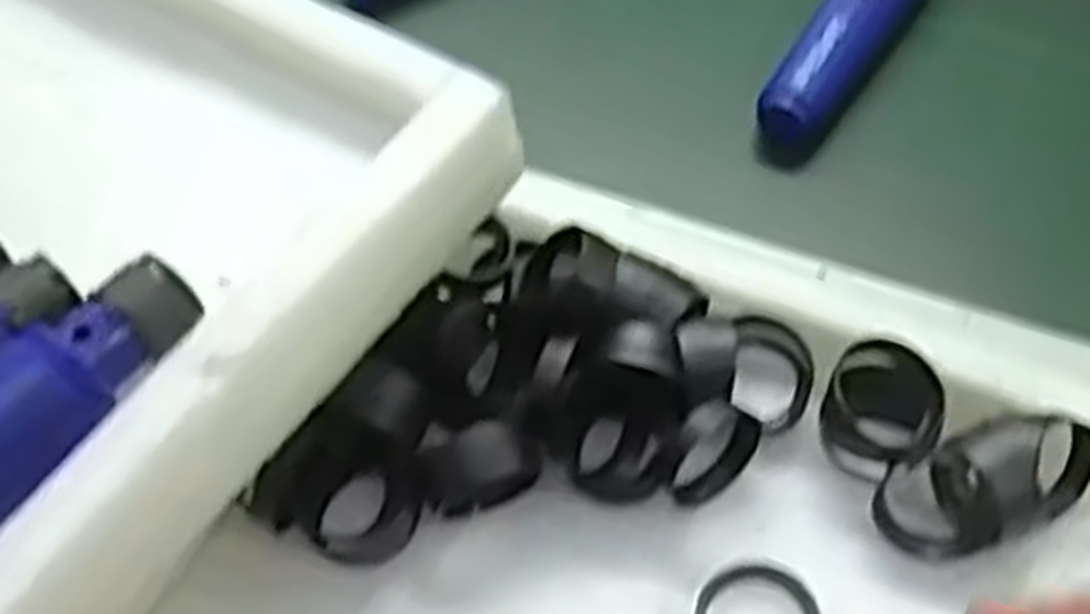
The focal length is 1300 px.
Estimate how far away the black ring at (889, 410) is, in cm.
50.0
